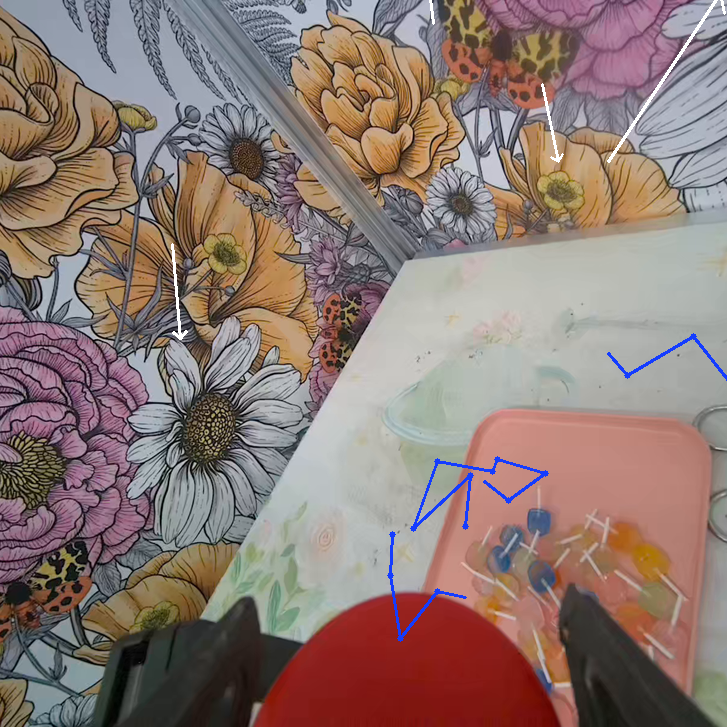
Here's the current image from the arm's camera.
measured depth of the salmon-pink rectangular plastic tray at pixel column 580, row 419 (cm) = 40
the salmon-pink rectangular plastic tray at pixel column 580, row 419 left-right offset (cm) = 16 right
